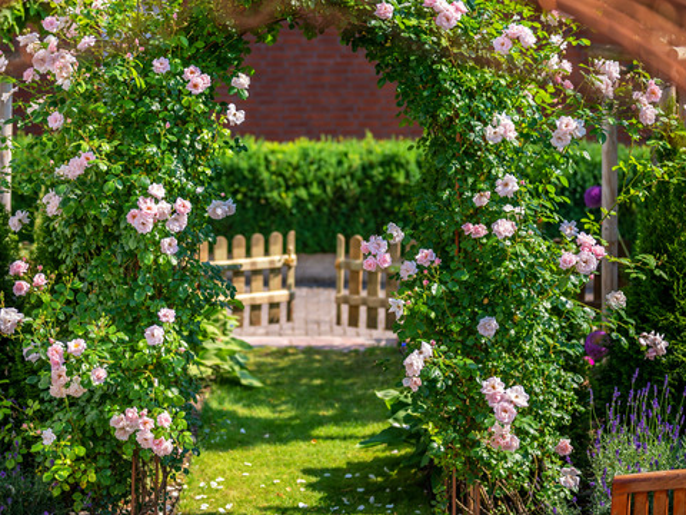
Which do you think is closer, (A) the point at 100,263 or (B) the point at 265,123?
(A) the point at 100,263

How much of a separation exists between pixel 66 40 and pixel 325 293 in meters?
6.92

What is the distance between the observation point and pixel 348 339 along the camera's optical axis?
28.8 feet

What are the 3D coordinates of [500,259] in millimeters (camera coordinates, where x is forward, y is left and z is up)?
(4135, -677, -10)

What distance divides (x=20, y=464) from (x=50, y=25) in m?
2.17

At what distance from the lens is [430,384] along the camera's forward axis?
418cm

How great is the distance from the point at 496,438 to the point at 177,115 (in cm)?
196

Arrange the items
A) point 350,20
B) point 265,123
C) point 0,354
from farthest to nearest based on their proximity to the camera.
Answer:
point 265,123
point 0,354
point 350,20

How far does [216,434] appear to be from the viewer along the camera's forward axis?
20.2ft

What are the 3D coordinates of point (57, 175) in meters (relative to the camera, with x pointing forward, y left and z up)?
(4.03, 1.24, 0.36)

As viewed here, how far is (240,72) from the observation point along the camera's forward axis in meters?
4.35

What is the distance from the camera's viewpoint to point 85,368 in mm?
3858

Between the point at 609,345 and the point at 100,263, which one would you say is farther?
the point at 609,345

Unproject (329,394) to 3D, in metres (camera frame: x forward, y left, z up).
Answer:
(7.16, 0.10, -1.03)

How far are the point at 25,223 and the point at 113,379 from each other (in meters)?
0.97

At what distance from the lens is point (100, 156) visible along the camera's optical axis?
13.0ft

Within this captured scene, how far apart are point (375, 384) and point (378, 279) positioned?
75.8 inches

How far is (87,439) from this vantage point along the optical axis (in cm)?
411

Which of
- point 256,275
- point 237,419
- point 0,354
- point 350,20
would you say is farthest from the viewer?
point 256,275

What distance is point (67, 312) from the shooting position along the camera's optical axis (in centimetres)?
410

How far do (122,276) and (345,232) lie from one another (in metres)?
7.31

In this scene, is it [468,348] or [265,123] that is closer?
[468,348]

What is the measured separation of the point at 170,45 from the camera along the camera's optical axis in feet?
13.1
